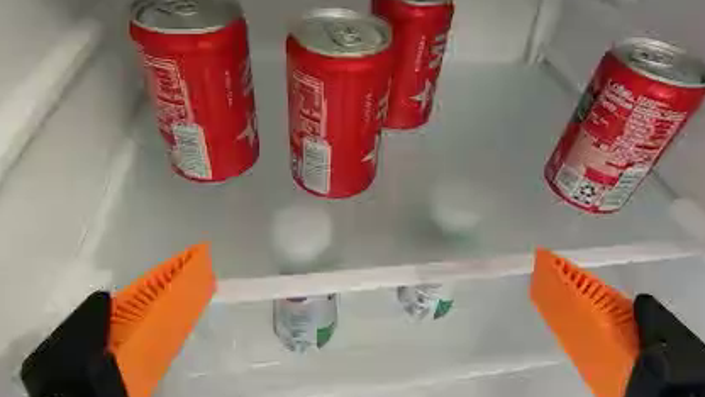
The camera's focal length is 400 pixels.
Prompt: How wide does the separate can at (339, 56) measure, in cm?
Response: 5 cm

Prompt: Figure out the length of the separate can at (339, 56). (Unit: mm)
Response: 109 mm

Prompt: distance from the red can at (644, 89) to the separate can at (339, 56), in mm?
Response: 162 mm

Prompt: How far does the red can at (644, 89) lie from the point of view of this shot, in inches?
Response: 8 in

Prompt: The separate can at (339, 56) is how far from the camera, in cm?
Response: 19 cm

